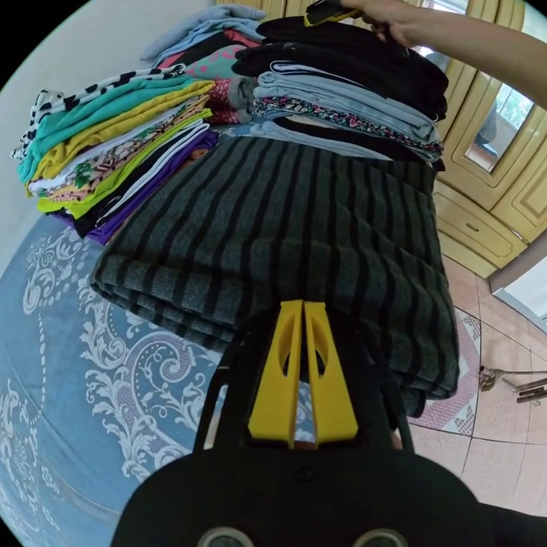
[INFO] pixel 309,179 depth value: 41.8 cm.
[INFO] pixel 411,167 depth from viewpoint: 44.0 cm.
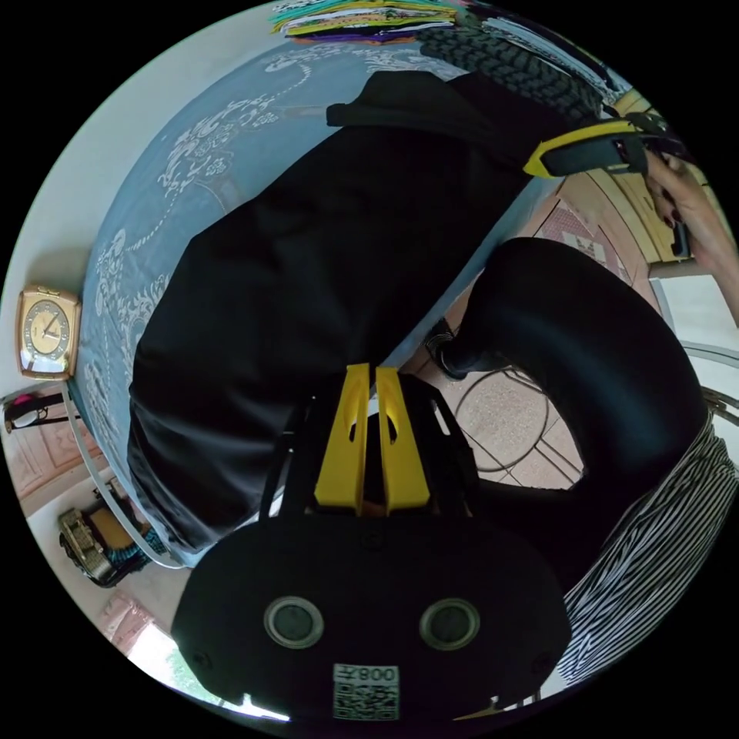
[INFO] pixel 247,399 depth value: 21.8 cm.
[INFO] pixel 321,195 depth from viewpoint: 18.1 cm.
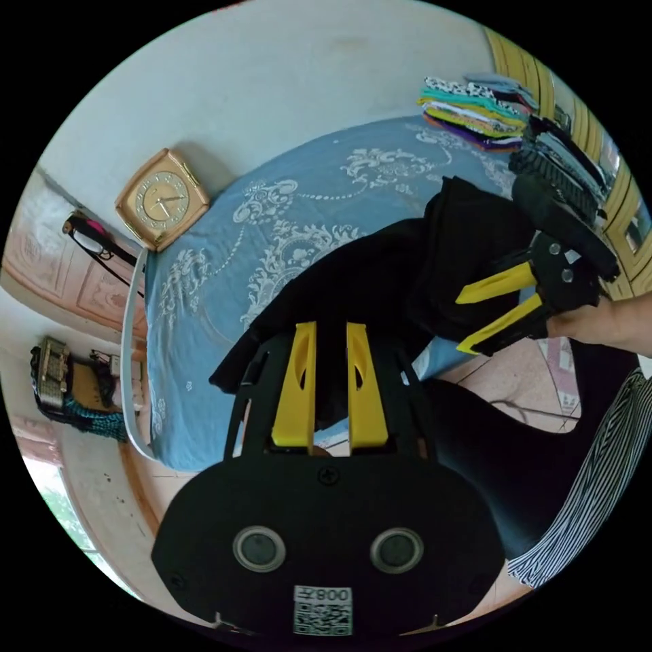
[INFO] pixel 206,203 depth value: 58.4 cm.
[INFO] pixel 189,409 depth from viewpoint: 36.9 cm.
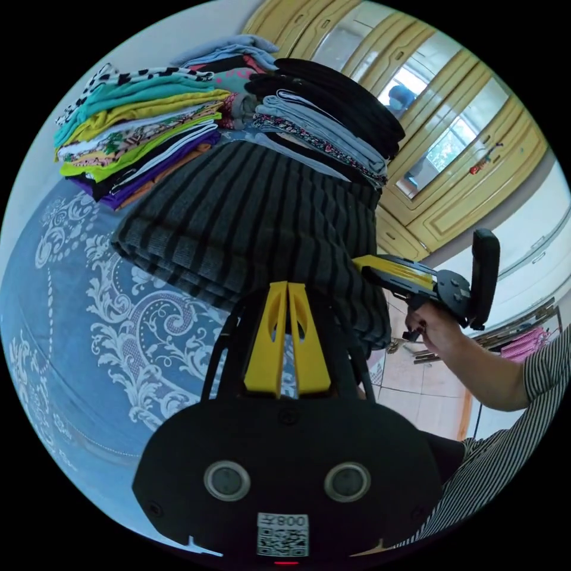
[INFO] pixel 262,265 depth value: 28.4 cm.
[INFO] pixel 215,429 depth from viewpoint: 4.2 cm.
